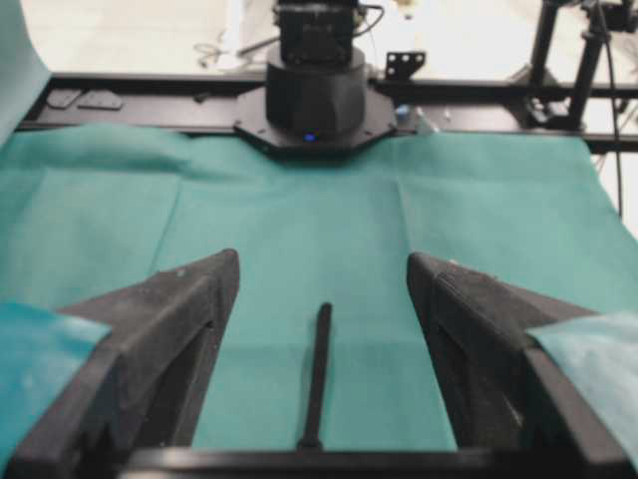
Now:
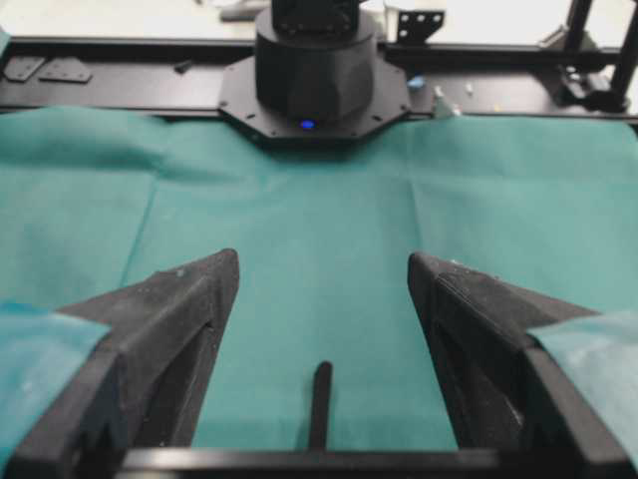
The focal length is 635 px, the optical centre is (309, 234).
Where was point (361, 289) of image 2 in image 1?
[355, 260]
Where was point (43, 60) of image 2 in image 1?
[80, 92]
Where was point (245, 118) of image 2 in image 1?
[257, 132]
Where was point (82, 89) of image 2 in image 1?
[114, 114]
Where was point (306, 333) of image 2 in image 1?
[310, 290]
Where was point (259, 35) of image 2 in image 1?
[269, 64]
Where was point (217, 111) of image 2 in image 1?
[233, 128]
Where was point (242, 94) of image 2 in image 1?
[254, 115]
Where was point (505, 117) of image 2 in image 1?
[478, 135]
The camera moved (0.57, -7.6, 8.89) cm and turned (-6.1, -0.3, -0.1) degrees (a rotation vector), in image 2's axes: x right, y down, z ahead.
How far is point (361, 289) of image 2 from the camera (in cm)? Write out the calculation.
Same point in image 1: (355, 260)
Lens distortion: small
With the camera's turn undone = (355, 260) rotated by (6.1, 0.3, 0.1) degrees = (358, 192)
Shift in y = 192 - 289 = -97 px
Pixels from centre = 192 - 234 = -42 px
Depth = (focal length · move down - pixels from centre · move ahead) / shift = (635 · (-7.6) - (-42) · 8.89) / (-97) = (-4826 - (-373.38)) / (-97) = -4452.62 / (-97) = 45.9 cm
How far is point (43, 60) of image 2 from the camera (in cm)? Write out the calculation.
Same point in image 1: (80, 92)
Lens distortion: small
With the camera's turn undone = (80, 92) rotated by (6.1, 0.3, 0.1) degrees = (77, 19)
Shift in y = 19 - 60 = -41 px
Pixels from centre = 19 - 234 = -215 px
Depth = (focal length · move down - pixels from centre · move ahead) / shift = (635 · (-7.6) - (-215) · 8.89) / (-41) = (-4826 - (-1911.35)) / (-41) = -2914.65 / (-41) = 71.1 cm
